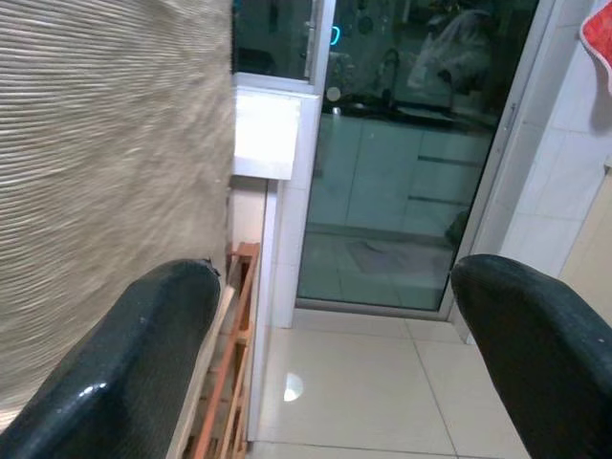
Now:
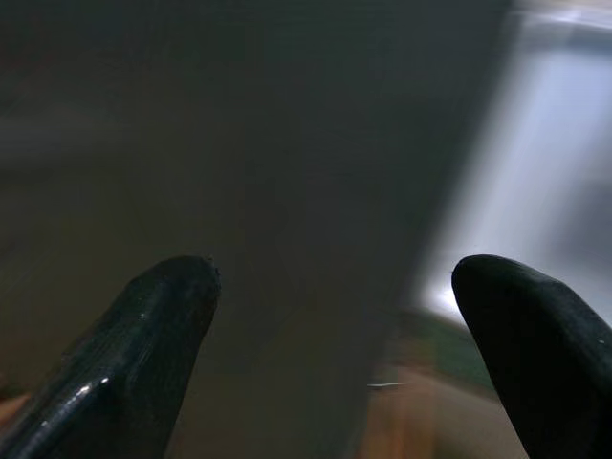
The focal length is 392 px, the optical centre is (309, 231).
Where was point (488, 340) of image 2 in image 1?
on the gripper
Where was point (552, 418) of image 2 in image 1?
on the gripper
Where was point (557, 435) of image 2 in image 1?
on the gripper
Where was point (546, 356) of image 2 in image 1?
on the gripper
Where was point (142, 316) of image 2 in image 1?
on the gripper
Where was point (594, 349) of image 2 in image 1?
on the gripper
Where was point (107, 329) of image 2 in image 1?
on the gripper
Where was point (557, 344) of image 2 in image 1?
on the gripper
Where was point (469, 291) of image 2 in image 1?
on the gripper
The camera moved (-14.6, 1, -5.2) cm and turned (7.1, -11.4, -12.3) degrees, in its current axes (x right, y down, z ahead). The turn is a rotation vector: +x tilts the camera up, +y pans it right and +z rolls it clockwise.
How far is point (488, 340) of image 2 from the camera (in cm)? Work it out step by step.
Match in image 1: it moves with the camera, so can't triangulate
Depth ~ 8.3 cm
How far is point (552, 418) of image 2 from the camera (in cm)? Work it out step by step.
Match in image 1: it moves with the camera, so can't triangulate
Depth ~ 6.5 cm
